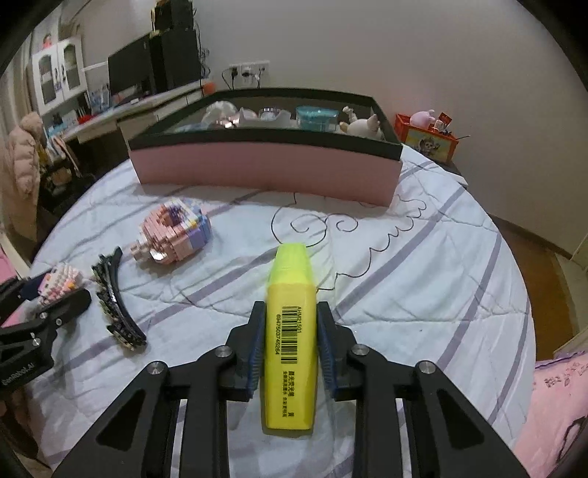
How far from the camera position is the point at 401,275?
0.135m

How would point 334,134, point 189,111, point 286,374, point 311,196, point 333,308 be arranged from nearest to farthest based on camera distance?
point 286,374 → point 333,308 → point 334,134 → point 311,196 → point 189,111

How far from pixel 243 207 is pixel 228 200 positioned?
0.066ft

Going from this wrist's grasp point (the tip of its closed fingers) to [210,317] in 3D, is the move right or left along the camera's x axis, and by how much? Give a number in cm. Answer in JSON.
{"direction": "left", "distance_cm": 4.6}

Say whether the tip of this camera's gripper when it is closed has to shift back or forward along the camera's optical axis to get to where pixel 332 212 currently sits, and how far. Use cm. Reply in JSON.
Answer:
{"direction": "forward", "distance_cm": 4.7}

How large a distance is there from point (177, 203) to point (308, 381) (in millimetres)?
151

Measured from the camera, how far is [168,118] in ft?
0.780

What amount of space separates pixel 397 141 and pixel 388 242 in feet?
0.286

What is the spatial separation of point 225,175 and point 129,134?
113.0 cm

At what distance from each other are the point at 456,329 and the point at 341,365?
0.093 m

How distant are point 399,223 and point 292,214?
0.286ft

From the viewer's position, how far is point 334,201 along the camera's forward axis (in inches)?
7.36

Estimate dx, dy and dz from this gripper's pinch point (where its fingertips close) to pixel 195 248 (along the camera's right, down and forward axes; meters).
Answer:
(-0.067, -0.039, 0.020)

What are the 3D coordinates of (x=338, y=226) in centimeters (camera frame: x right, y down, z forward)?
(3.7, -1.9, 16.7)

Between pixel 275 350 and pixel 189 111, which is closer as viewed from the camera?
pixel 275 350

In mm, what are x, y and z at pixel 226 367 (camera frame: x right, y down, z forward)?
(-22, 41, 71)

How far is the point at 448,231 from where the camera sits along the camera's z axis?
0.162 metres

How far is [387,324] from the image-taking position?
0.115m

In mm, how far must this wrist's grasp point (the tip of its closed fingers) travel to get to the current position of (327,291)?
25

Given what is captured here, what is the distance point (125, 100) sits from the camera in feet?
3.280

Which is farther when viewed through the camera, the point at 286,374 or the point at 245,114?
the point at 245,114

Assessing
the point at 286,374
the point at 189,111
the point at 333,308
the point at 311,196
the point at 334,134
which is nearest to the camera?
the point at 286,374

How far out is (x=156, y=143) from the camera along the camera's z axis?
7.16 inches

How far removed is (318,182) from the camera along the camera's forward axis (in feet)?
0.606

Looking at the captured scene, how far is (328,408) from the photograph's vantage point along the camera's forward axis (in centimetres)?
8.8

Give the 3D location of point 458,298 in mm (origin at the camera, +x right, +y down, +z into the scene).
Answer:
(116, 32, 121)

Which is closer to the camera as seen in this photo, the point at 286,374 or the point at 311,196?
the point at 286,374
